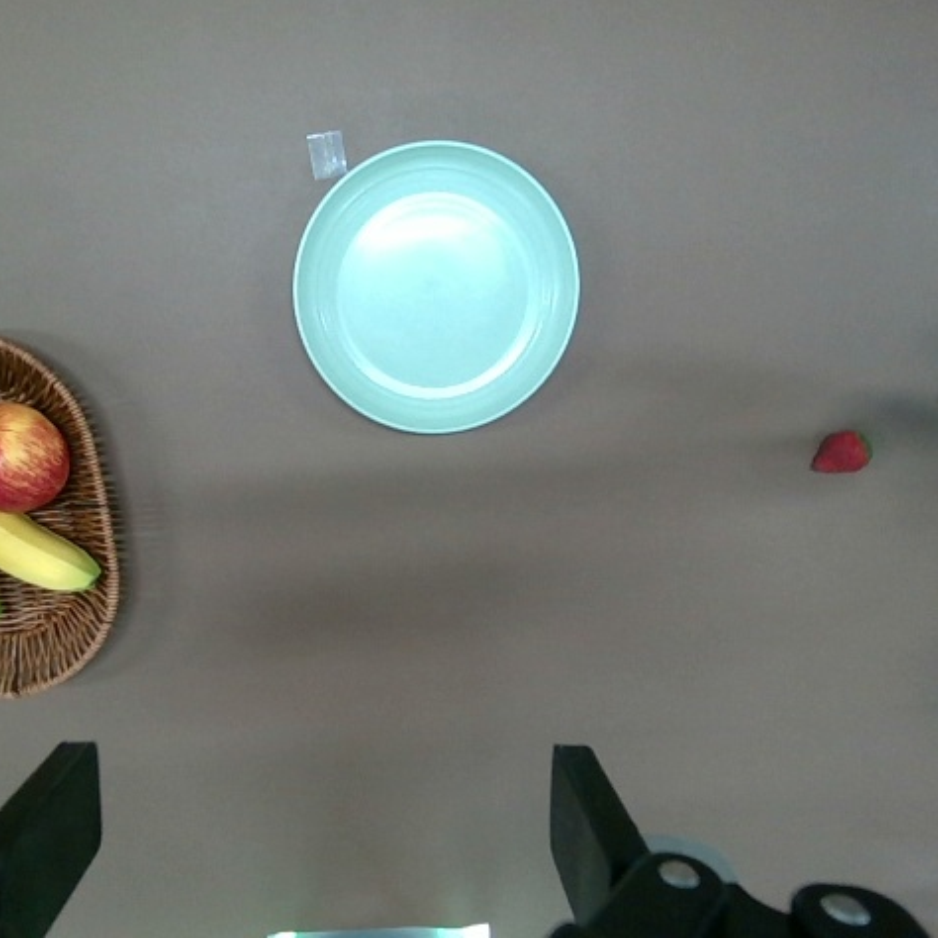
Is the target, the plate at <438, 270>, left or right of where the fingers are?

right

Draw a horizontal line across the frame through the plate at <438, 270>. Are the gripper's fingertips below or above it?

below

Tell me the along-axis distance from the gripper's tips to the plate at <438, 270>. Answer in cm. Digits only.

39.7

